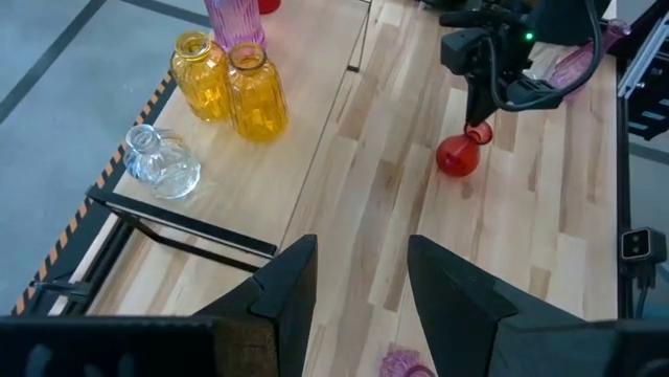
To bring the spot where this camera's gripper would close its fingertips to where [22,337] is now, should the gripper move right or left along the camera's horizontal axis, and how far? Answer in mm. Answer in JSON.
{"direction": "left", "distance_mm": 42}

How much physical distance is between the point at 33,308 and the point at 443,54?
5.043 feet

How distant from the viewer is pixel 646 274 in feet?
1.636

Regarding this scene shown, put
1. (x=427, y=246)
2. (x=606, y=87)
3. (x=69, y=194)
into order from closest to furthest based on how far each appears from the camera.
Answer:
(x=427, y=246)
(x=606, y=87)
(x=69, y=194)

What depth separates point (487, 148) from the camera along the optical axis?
0.597 meters

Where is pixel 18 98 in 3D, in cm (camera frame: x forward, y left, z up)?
(151.9, 144.2, 41.8)

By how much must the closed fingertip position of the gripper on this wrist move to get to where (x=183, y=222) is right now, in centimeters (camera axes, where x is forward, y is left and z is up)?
(22.6, 16.3, -1.2)

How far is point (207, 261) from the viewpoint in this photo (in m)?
0.494

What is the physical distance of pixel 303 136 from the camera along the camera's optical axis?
0.414 metres

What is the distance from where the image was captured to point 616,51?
69.8 cm

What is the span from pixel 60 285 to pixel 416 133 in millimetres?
577

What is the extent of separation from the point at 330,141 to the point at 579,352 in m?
0.553

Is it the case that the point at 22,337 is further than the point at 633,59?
No

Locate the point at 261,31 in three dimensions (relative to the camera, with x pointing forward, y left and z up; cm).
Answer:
(44.2, 9.8, 20.9)

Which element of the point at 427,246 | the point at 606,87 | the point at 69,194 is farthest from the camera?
the point at 69,194

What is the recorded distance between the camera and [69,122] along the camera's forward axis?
148.8 centimetres

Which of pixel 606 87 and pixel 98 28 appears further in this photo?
pixel 98 28

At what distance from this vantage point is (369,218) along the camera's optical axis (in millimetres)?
534

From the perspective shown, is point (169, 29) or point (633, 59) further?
point (169, 29)

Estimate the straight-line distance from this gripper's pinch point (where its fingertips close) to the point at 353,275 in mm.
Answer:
404

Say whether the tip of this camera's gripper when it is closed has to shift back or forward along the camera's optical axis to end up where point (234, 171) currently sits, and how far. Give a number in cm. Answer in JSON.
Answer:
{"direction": "forward", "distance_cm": 28.1}

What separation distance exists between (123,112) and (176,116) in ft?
4.517

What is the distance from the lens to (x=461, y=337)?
72 mm

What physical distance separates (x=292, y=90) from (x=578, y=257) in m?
0.507

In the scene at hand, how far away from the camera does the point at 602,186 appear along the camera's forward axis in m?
0.581

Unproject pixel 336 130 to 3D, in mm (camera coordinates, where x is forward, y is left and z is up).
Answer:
(593, 1, 107)

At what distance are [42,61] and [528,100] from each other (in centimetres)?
210.7
